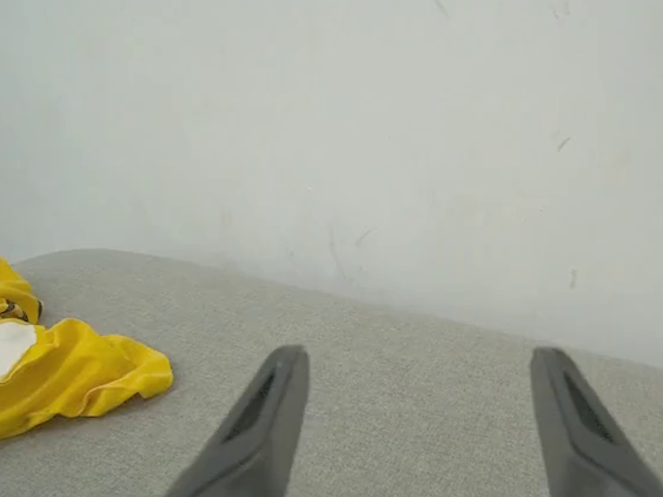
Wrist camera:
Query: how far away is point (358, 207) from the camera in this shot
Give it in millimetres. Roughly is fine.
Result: about 617 millimeters
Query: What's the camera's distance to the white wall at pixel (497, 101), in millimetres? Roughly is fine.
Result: about 496 millimeters
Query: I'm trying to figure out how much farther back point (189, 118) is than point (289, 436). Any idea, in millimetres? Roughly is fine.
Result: about 588 millimeters
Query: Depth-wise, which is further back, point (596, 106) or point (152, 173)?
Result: point (152, 173)
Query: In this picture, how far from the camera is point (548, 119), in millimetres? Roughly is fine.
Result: about 479 millimeters
